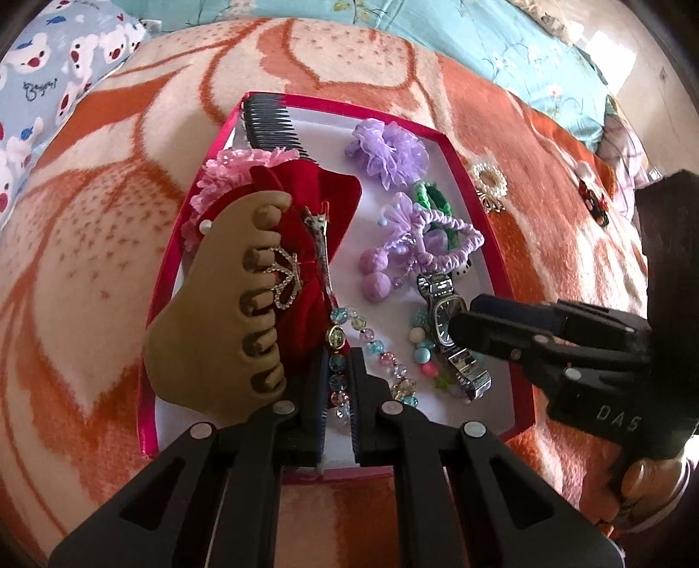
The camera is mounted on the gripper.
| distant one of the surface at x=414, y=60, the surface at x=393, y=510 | The surface at x=414, y=60. |
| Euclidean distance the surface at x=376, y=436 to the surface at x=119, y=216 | 205 millimeters. |
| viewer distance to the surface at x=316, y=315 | 121 millimeters. |
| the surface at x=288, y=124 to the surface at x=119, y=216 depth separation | 64 millimeters. |
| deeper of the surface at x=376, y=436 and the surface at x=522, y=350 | The surface at x=522, y=350. |
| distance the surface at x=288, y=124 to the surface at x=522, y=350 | 239 millimeters. |
